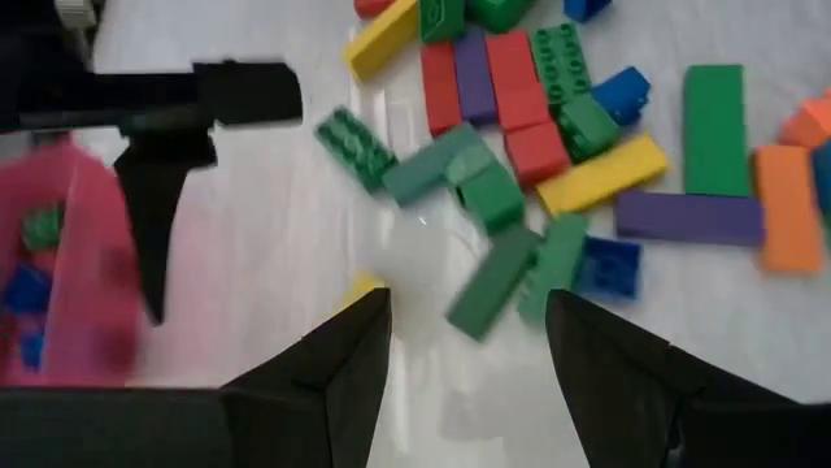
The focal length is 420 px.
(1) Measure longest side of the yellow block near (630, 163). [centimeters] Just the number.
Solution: 7.6
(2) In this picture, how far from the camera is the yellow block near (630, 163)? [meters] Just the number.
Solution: 0.255
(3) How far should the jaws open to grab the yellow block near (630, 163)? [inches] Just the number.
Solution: 1.0
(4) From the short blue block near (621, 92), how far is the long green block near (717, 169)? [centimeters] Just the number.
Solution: 7.1
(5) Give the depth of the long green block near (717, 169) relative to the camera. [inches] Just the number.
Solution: 9.6
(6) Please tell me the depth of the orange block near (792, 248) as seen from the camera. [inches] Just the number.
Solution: 8.7
